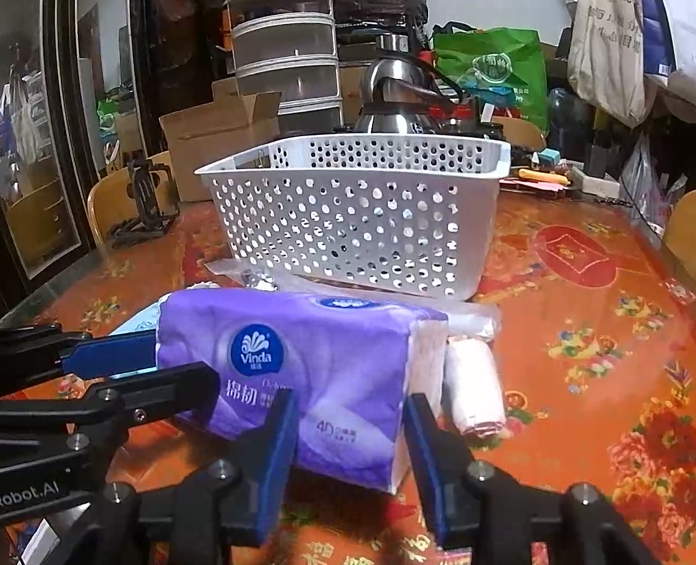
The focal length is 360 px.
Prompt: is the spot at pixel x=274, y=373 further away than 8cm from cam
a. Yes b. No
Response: a.

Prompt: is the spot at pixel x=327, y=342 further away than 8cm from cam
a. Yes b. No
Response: a.

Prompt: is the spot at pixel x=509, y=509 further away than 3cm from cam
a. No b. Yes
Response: b.

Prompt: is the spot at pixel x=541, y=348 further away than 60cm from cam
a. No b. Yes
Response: a.

